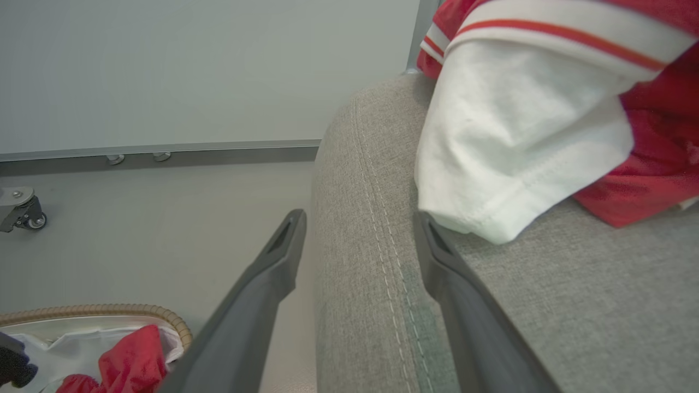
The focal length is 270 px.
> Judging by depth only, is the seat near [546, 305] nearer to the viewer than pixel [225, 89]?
yes
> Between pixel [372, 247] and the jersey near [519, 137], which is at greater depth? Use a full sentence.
Between pixel [372, 247] and the jersey near [519, 137], the greater distance from the camera belongs to pixel [372, 247].
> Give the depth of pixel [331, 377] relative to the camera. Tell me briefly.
Measured from the camera, pixel [331, 377] is 14.1 cm away.
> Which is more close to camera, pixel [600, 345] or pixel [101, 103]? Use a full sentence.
Measured from the camera, the closer of pixel [600, 345] and pixel [101, 103] is pixel [600, 345].
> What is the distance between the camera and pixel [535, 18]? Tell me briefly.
Along the camera's viewing axis, pixel [535, 18] is 9.4 cm out.
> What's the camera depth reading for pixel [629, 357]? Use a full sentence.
In this image, the depth of pixel [629, 357] is roughly 8.7 cm.
